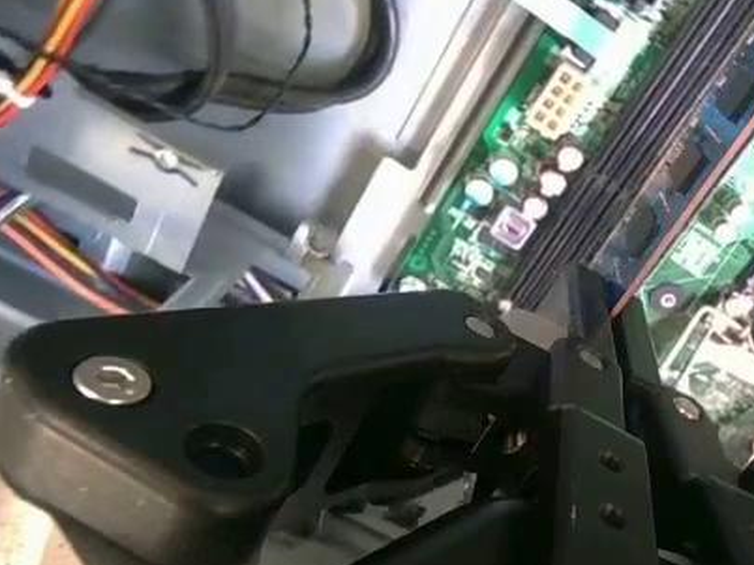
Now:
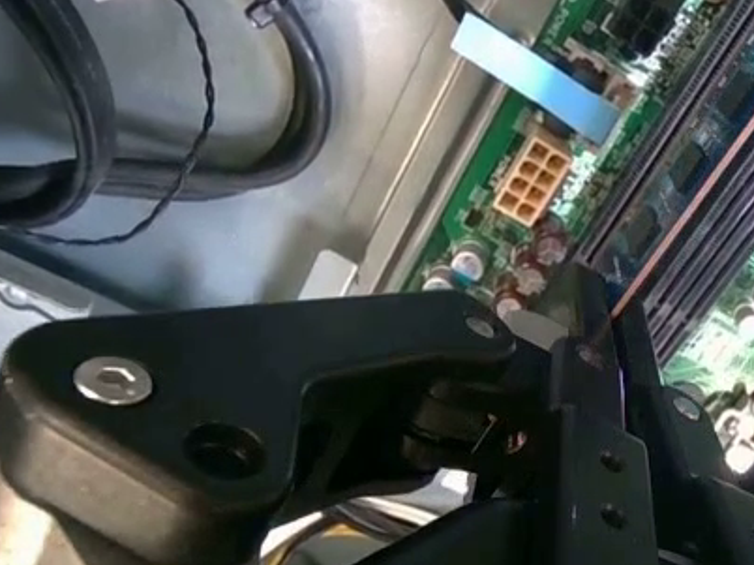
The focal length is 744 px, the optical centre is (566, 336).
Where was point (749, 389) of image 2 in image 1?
[722, 291]
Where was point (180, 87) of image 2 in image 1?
[284, 17]
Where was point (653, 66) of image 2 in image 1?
[655, 17]
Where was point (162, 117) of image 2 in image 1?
[270, 40]
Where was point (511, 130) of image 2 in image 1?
[543, 62]
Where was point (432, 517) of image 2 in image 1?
hidden
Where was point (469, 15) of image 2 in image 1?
out of view
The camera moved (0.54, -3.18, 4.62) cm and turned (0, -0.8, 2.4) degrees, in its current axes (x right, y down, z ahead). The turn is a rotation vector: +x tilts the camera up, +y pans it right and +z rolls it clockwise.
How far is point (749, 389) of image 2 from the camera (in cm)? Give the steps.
Match in image 1: (722, 291)
Lens distortion: small
With the camera's turn undone = (722, 291) rotated by (0, 0.8, -2.4) degrees = (731, 284)
Parallax in y = 284 - 389 = -105 px
Pixels from centre = 284 - 336 = -52 px
Depth = (focal length * move down - pixels from centre * move ahead) / parallax = (744 * (-3.18) - (-52) * 4.62) / (-105) = (-2365.92 - (-240.24)) / (-105) = -2125.68 / (-105) = 20.2 cm
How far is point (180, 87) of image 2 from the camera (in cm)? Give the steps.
Match in image 1: (284, 17)
Lens distortion: small
With the camera's turn undone = (284, 17) rotated by (0, 0.8, -2.4) degrees = (283, 30)
Parallax in x = 283 - 180 = 103 px
Pixels from centre = 283 - 566 = -283 px
Depth = (focal length * move right - pixels from centre * move ahead) / parallax = (744 * 0.54 - (-283) * 4.62) / 103 = (401.76 - (-1307.46)) / 103 = 1709.22 / 103 = 16.6 cm
